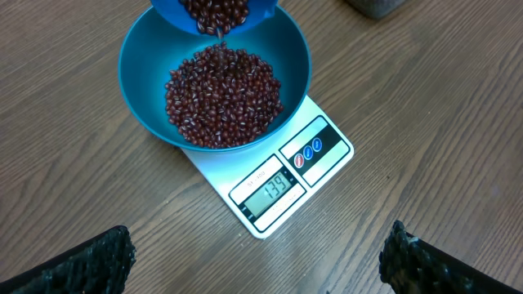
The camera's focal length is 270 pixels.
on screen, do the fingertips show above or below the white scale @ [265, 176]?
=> Below.
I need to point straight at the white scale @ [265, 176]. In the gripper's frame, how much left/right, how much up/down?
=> Right: 0.4 centimetres and down: 8.3 centimetres.
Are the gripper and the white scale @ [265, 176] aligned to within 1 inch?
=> Nope.
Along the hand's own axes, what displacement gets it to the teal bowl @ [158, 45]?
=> Left: 10.6 centimetres, up: 4.8 centimetres and forward: 21.7 centimetres.
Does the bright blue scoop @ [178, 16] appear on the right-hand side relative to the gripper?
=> Nope.
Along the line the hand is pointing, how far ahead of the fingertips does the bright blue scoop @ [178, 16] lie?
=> 14.2 centimetres.
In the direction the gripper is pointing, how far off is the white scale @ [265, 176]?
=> 17.5 centimetres.
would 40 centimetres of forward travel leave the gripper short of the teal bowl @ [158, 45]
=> Nope.
